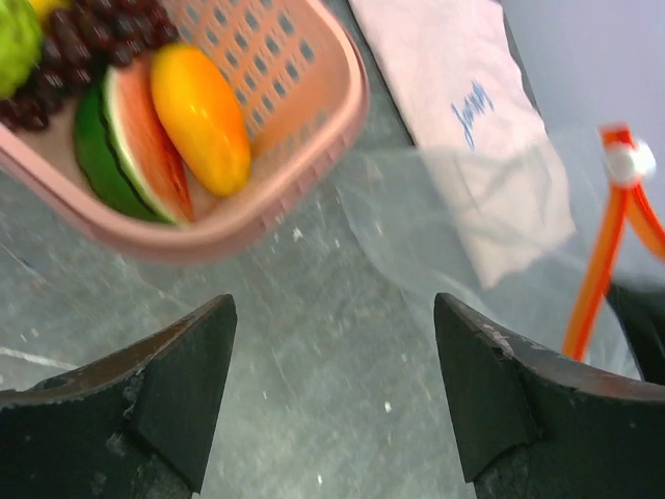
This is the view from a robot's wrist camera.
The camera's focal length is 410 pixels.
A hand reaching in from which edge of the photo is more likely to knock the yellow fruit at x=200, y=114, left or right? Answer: left
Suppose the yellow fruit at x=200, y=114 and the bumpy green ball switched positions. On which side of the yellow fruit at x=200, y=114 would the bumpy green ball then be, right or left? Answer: right
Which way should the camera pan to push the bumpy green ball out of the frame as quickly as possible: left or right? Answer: right
